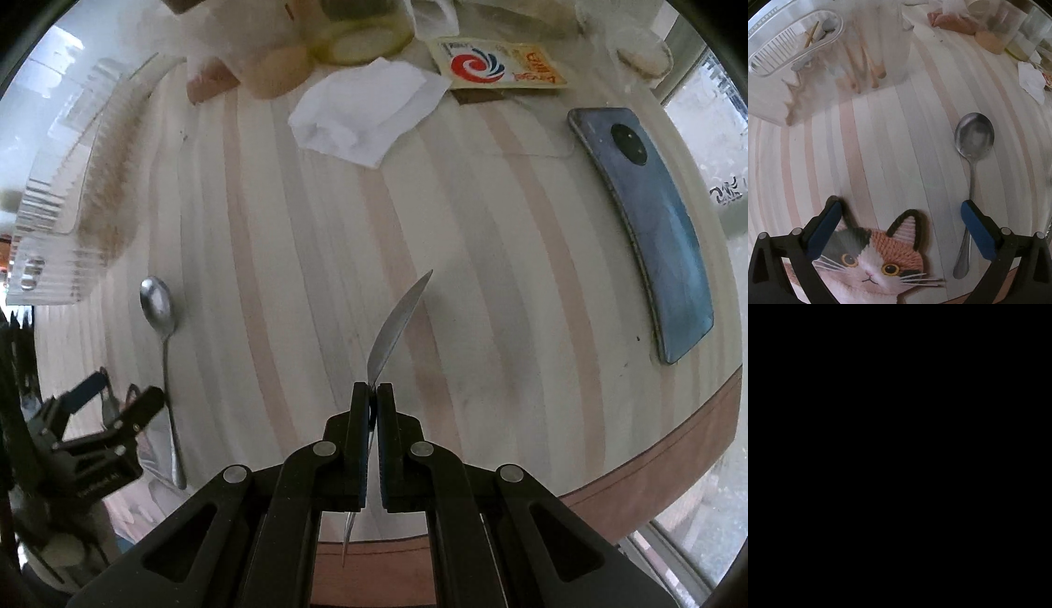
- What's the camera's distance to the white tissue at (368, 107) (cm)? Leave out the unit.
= 13.4
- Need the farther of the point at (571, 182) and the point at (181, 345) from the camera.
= point at (181, 345)
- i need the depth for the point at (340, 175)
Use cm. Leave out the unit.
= 14.8
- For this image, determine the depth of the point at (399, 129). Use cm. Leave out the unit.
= 13.6
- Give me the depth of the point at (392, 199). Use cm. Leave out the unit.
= 14.3
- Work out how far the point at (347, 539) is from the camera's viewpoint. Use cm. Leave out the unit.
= 14.5
